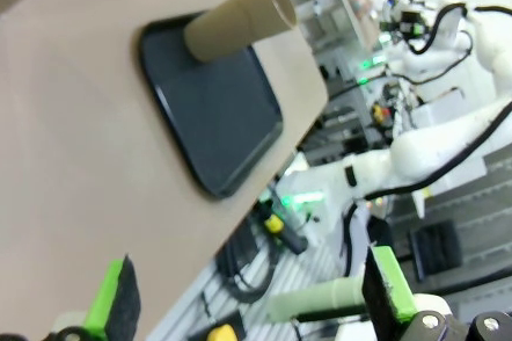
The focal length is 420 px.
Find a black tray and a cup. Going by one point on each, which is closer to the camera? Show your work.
Black tray: at (219, 107), depth ≈ 65.8 cm
Cup: at (260, 13), depth ≈ 55.3 cm
Depths: 55.3 < 65.8
Answer: cup
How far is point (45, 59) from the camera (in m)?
0.41
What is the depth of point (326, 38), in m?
2.61
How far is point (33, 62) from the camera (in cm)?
39.1
